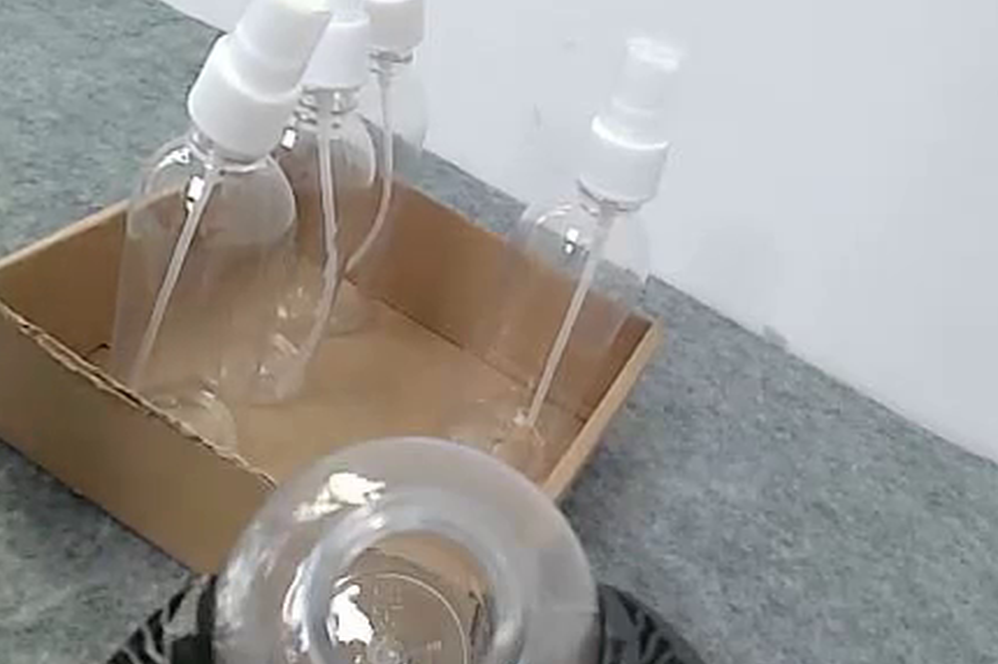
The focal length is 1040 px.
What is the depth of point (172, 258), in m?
0.284
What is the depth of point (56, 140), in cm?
44.8
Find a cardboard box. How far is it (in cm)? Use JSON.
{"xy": [395, 377], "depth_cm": 39.9}
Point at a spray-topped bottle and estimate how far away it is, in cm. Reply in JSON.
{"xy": [576, 261], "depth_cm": 33.8}
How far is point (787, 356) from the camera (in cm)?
48.8
